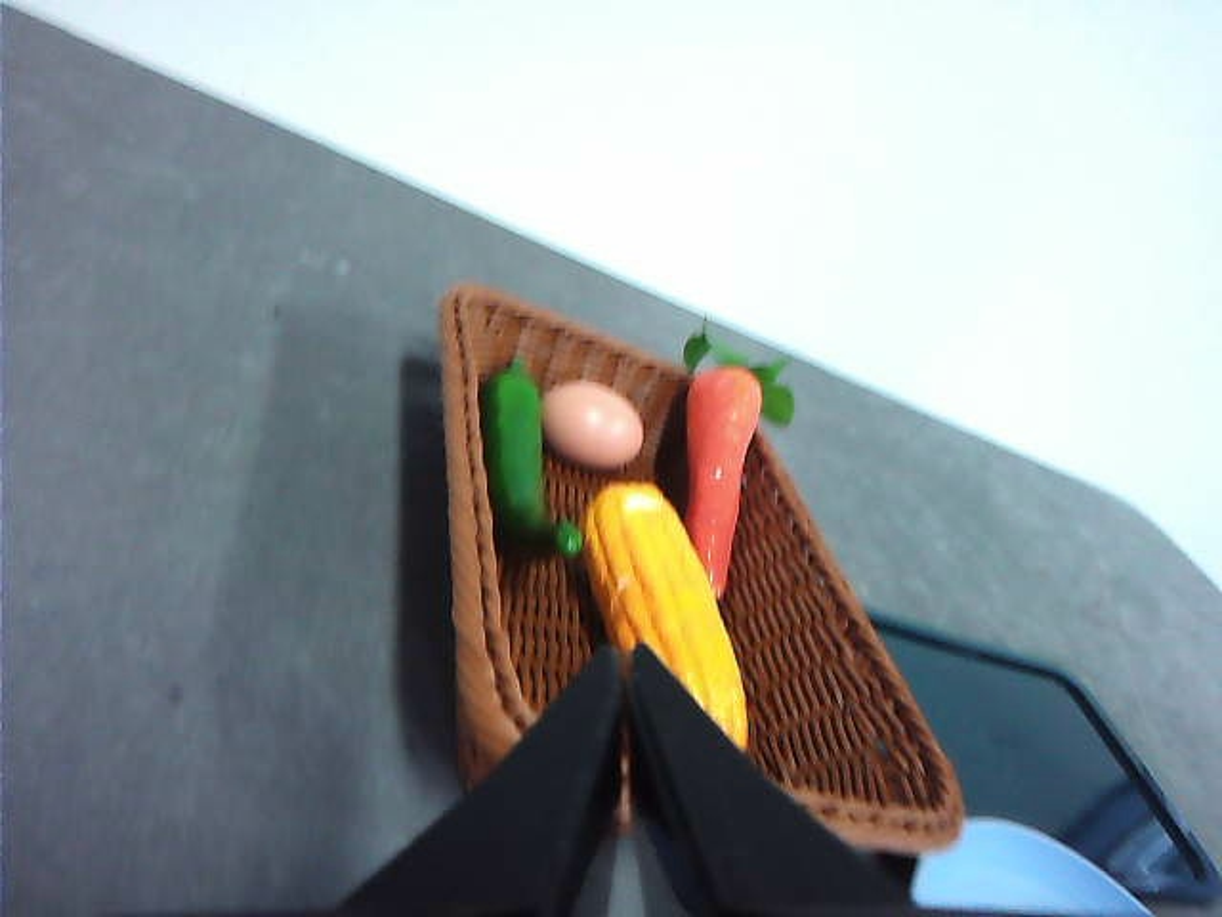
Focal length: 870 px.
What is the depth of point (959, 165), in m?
0.81
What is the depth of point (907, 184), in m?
0.81
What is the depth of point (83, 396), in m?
0.34
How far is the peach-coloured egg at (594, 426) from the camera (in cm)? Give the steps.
Real size ≈ 4.6 cm
Opposite edges: (594, 383), (594, 469)
Size in pixels = 469 − 383 = 86 px
Distance = focal length × real size ÷ size in pixels = 870 × 4.6 ÷ 86 = 46.5 cm
